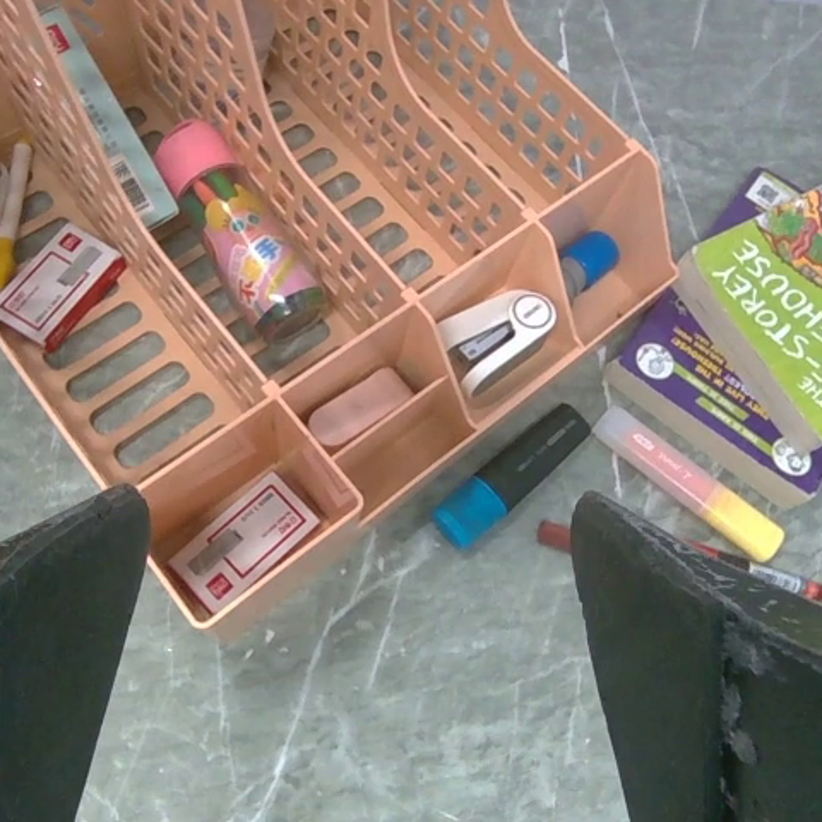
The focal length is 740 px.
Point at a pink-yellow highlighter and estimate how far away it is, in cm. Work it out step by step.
Location: (622, 432)
Endpoints: (602, 418), (777, 550)
Apparent span = sqrt((777 - 602)^2 + (550 - 418)^2) = 219 px
Real span: about 11.7 cm
Depth = focal length * real span / apparent span = 740 * 11.7 / 219 = 39.5 cm
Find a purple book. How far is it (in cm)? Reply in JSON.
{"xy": [673, 375], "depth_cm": 42.6}
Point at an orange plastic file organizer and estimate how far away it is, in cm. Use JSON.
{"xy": [435, 161], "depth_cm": 41.1}
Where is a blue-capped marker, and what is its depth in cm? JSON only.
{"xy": [518, 470], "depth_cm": 40.1}
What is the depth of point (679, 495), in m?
0.412
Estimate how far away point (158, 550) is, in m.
0.369
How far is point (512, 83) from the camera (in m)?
0.442
